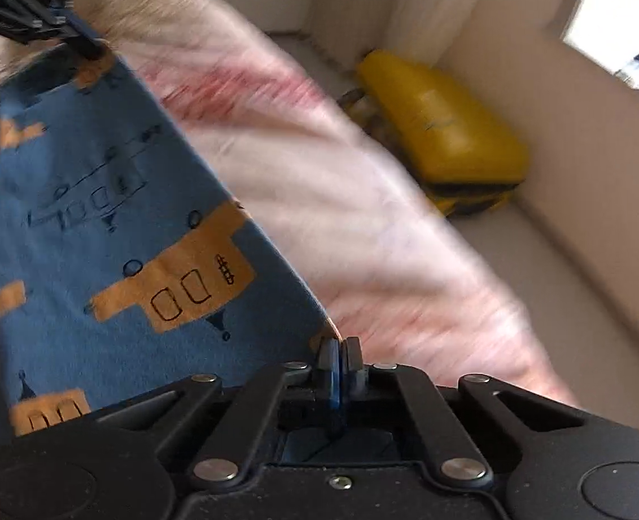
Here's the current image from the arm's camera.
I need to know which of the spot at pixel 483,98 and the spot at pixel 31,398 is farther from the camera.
spot at pixel 483,98

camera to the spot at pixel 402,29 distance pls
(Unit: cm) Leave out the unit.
155.2

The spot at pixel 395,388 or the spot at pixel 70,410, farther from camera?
spot at pixel 70,410

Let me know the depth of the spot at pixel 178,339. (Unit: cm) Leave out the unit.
16.3

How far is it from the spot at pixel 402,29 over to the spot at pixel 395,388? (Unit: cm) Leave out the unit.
179.5

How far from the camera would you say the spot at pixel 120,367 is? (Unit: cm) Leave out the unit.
15.5

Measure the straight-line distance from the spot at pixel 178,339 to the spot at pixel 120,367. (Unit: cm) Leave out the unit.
2.8

